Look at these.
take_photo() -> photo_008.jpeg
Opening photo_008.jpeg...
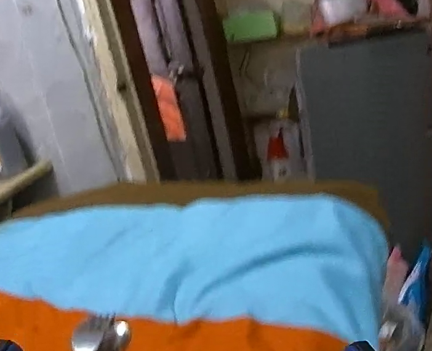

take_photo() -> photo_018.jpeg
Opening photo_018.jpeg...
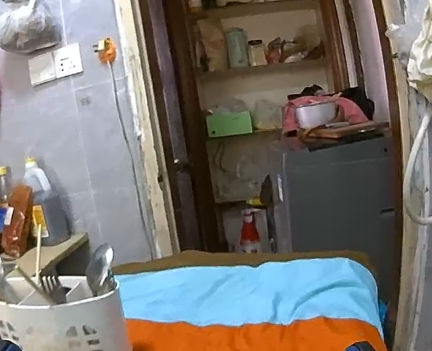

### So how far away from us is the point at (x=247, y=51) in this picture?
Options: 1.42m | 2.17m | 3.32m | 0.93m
2.17m

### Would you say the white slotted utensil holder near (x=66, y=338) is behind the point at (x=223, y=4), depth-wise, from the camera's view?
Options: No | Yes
No

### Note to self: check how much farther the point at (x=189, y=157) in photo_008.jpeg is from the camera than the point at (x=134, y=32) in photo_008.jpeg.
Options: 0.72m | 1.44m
0.72m

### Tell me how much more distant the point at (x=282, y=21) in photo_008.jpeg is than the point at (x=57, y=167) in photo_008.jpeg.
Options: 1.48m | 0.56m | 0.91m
0.91m

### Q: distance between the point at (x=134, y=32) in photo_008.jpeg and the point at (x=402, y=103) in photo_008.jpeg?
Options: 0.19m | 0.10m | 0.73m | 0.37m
0.73m

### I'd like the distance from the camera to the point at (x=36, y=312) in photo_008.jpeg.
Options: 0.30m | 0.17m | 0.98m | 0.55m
0.30m

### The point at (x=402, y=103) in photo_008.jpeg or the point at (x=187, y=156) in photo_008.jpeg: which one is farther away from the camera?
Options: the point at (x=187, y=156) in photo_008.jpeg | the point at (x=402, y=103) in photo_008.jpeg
the point at (x=187, y=156) in photo_008.jpeg

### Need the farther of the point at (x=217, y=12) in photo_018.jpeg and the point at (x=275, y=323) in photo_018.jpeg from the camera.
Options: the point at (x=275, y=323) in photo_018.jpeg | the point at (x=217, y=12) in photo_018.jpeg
the point at (x=217, y=12) in photo_018.jpeg

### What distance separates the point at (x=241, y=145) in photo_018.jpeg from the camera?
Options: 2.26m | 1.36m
2.26m

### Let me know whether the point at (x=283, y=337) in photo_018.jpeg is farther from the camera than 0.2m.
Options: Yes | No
Yes

